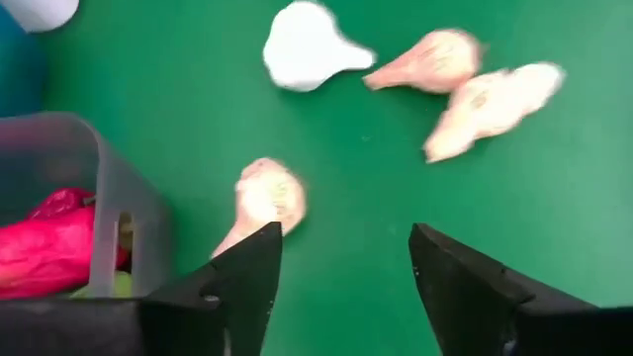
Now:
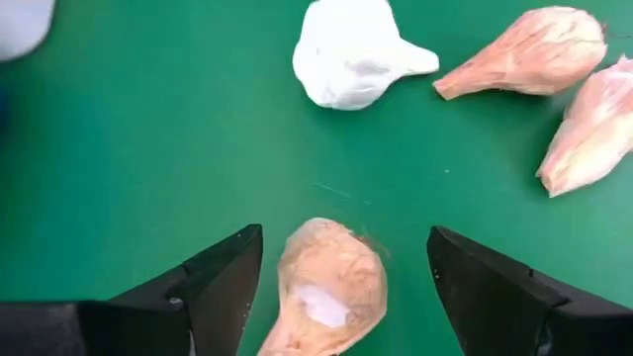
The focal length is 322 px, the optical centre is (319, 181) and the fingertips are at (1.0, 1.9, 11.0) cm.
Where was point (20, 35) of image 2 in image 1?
[58, 11]
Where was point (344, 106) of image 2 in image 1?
[297, 88]
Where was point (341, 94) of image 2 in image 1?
[294, 81]
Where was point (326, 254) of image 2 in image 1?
[264, 178]
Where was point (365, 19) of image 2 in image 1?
[313, 28]
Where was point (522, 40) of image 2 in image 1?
[421, 53]
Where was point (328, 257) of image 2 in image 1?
[265, 179]
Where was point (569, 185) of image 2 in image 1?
[439, 156]
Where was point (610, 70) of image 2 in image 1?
[473, 80]
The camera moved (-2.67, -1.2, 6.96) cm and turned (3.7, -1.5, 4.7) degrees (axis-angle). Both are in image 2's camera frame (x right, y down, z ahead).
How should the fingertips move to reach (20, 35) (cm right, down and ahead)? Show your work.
In image 1: (58, 11)
Lens distortion: small
With the camera's turn undone = (58, 11) rotated by (-3.7, 1.5, -4.7) degrees = (67, 60)
Shift in x = 67 − 20 = 47 px
Pixels from centre = 67 − 319 = -252 px
Depth = (focal length × move right − pixels from centre × move ahead) ÷ shift = (322 × (-2.67) − (-252) × 6.96) ÷ 47 = (-859.74 − (-1753.92)) ÷ 47 = 894.18 ÷ 47 = 19.0 cm
Right of the camera ≈ -17.9 cm
Down from the camera ≈ -8.7 cm
Offset = (right, down, depth) − fingertips = (-17.9, -8.7, 19.0) − (1.0, 1.9, 11.0) = (-18.9, -10.6, 8.0) cm
Between the fingers? no
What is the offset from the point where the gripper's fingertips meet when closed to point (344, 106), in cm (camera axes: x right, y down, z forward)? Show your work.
In image 1: (297, 88)
Lens distortion: small
With the camera's turn undone = (297, 88) rotated by (-3.7, 1.5, -4.7) degrees = (299, 112)
Shift in x = 299 − 344 = -45 px
Pixels from centre = 299 − 319 = -20 px
Depth = (focal length × move right − pixels from centre × move ahead) ÷ shift = (322 × (-2.67) − (-20) × 6.96) ÷ (-45) = (-859.74 − (-139.2)) ÷ (-45) = -720.54 ÷ (-45) = 16.0 cm
Right of the camera = (x − centre x) × depth ÷ focal length = (344 − 319) × 16.0 ÷ 322 = 1.2 cm
Down from the camera = (y − centre y) × depth ÷ focal length = (106 − 181) × 16.0 ÷ 322 = -3.7 cm
Offset = (right, down, depth) − fingertips = (1.2, -3.7, 16.0) − (1.0, 1.9, 11.0) = (0.2, -5.6, 5.0) cm
Between the fingers? no
